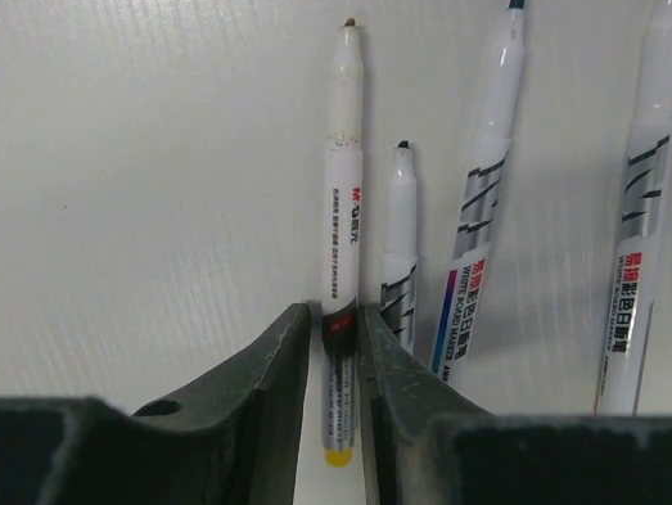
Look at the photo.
Input: Depth to the point at (303, 265), please. Answer in a sentence.
Output: I'd estimate 0.145 m.
Input: Estimate how far from the lens the point at (174, 125) is. Tell me briefly.
Output: 0.135 m.
Input: Depth estimate for the point at (591, 55), please. Tell me briefly.
Output: 0.118 m from the camera.
Input: How far off is the point at (203, 216) from whoever took this picture? Answer in a sentence.
Output: That's 0.143 m.
Input: How far is the point at (199, 143) from me, looking through this camera? Tell me briefly.
Output: Approximately 0.136 m.
Input: At what distance from the camera does the point at (334, 193) appear? Tell me briefly.
Output: Approximately 0.136 m.
